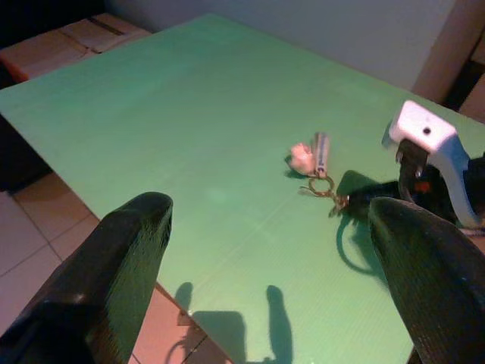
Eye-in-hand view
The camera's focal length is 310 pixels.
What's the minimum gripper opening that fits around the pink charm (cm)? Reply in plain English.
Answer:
A grasp on the pink charm requires a jaw opening of about 2.6 cm.
